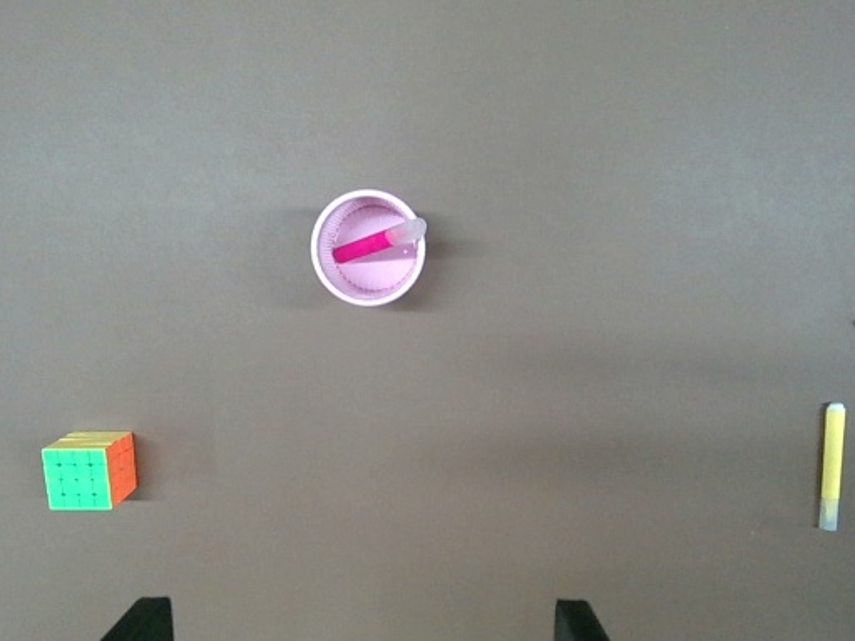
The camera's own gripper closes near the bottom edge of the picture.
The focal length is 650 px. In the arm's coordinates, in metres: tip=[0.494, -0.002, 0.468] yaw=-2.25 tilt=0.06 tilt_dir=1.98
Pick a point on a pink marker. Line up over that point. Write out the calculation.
Pink marker: pixel (410, 231)
Going straight down, the gripper lands at: (410, 387)
Offset right in the image ≈ 0.005 m
Offset up in the image ≈ 0.137 m
Image right, in the arm's axes = (cos(yaw), sin(yaw)) = (cos(-2.25), sin(-2.25)) = (-0.628, -0.778)
Image up, in the arm's axes = (-sin(yaw), cos(yaw)) = (0.778, -0.628)
Move = offset right × image right + offset up × image up = 0.005 × (-0.628, -0.778) + 0.137 × (0.778, -0.628) = (0.103, -0.090) m
New position = tip + move = (0.494, -0.002) + (0.103, -0.090) = (0.597, -0.092) m
Length of the move = √(0.103² + (-0.090)²) = 0.137 m
Lined up before the move (within 0.02 m)? 0.137 ≥ 0.02, so no
